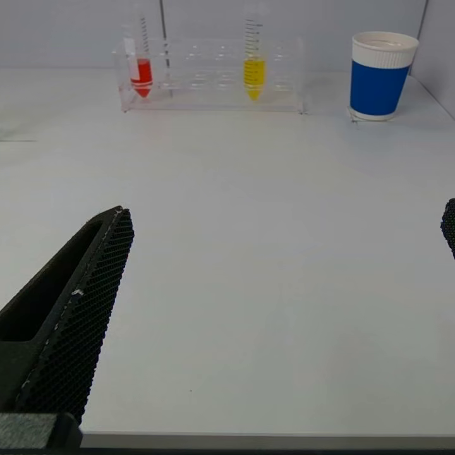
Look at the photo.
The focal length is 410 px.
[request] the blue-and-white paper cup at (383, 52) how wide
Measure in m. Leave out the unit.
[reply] 0.063
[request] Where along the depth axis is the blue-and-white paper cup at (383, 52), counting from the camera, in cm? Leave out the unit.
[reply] 46.1
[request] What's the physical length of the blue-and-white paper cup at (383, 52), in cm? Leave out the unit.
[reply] 11.0
